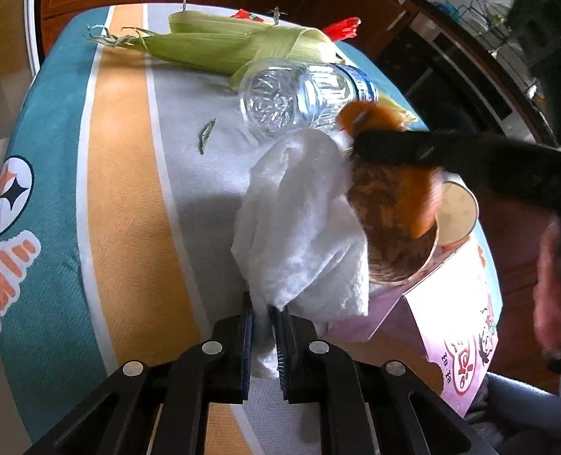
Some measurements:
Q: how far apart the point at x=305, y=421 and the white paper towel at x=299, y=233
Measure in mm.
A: roughly 107 millimetres
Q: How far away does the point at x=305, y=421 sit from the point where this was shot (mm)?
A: roughly 111 millimetres
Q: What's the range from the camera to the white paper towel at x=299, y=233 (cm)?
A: roughly 10.4 centimetres
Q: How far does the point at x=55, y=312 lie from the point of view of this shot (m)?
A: roughly 0.079 metres
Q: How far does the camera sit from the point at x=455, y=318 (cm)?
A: roughly 12.9 centimetres
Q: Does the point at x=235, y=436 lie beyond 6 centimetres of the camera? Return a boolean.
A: true
